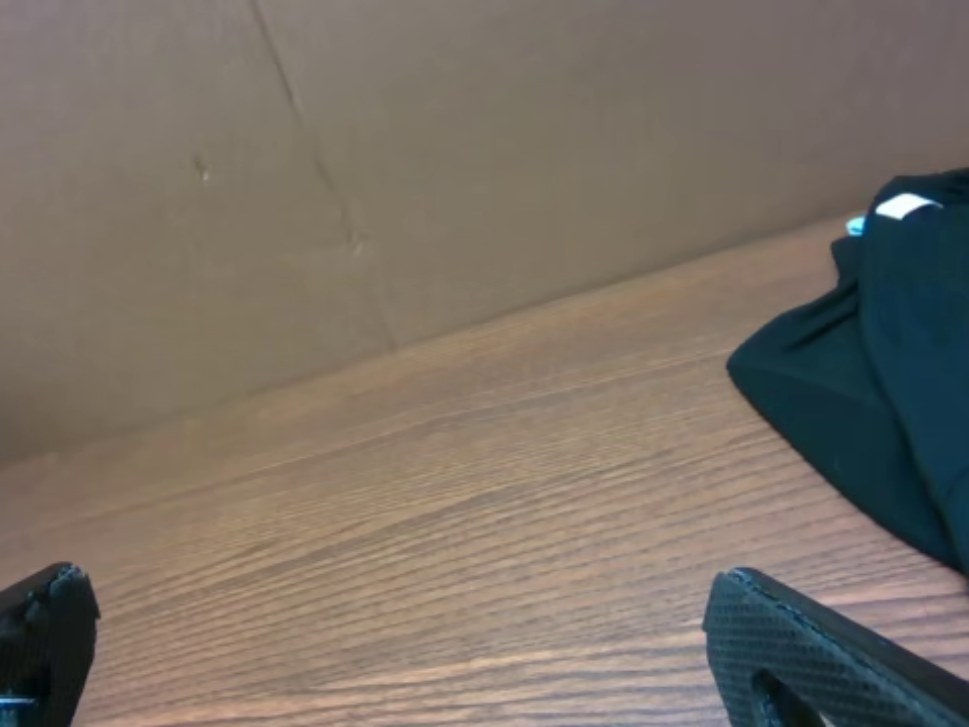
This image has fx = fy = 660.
* **jaw tips to the black garment at pixel (911, 384) forward along the gripper's pointing direction:** 21.7 cm
* **the black garment at pixel (911, 384) horizontal side vs hand:** right
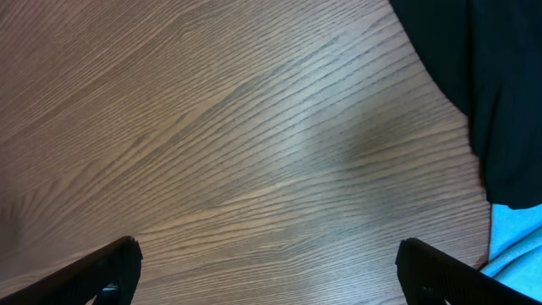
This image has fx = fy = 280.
* **jaw tips to the black garment at pixel (483, 76) forward along the gripper's pointing direction:** 16.0 cm
* **the black garment at pixel (483, 76) horizontal side vs hand:** right
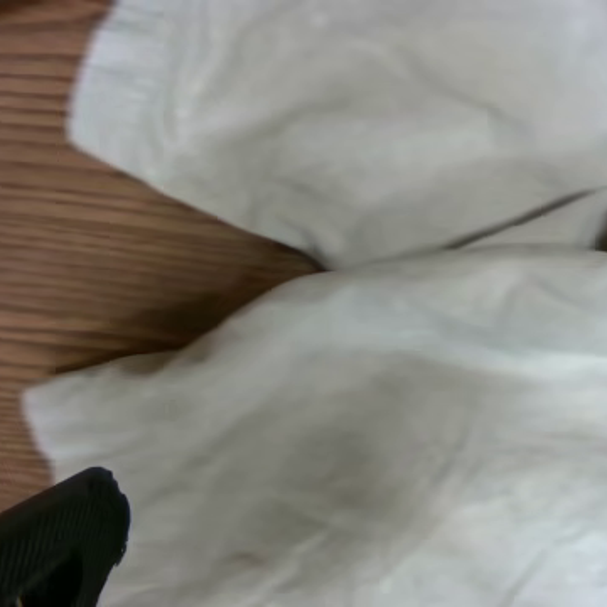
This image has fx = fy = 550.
* **jaw tips to the cloth at pixel (481, 388) forward along the gripper's pointing direction:** 12.0 cm
* **the cloth at pixel (481, 388) horizontal side vs hand:** right
